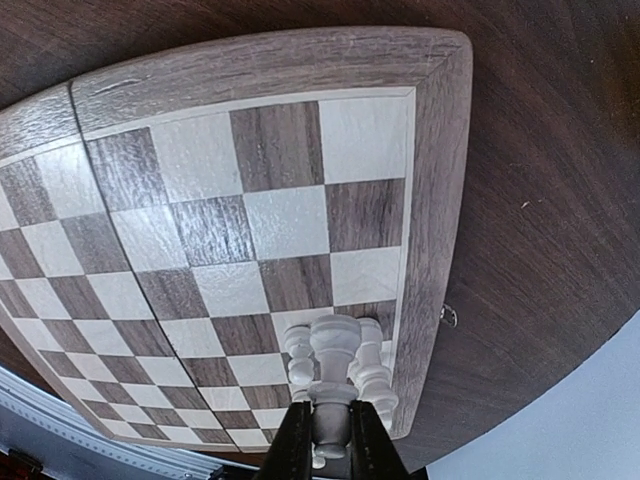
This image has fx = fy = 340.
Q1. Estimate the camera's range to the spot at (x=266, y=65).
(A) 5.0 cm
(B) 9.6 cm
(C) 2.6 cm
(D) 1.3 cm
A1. (B) 9.6 cm

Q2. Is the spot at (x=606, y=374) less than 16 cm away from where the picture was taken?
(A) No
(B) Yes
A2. (A) No

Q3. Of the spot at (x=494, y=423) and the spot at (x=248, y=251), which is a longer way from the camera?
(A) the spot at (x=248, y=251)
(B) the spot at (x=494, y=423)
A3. (B) the spot at (x=494, y=423)

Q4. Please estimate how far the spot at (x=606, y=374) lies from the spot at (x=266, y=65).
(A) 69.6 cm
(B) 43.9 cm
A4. (B) 43.9 cm

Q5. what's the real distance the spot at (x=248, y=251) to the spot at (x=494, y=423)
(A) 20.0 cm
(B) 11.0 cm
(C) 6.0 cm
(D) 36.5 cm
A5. (D) 36.5 cm

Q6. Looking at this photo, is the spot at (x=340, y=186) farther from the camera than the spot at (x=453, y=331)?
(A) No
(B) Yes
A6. (A) No

